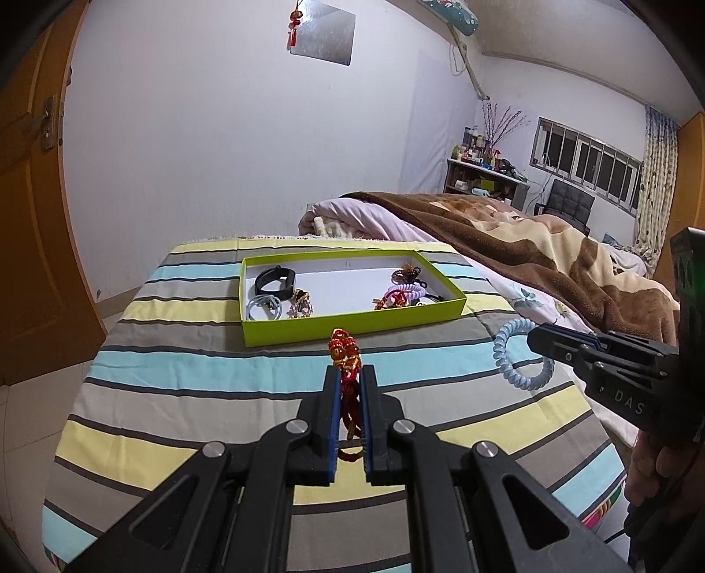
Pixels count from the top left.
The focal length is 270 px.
[request] Could you estimate how far point column 278, row 129 is from the camera?
[reply] About 1.123 m
[request] What's the 3D distance point column 541, row 144 to point column 278, row 129?
[reply] About 2.357 m
[request] Can you tell if point column 541, row 144 is more than 0.8 m away from the camera? True or false?
[reply] True
[request] Depth to point column 500, row 291, please.
[reply] About 0.532 m
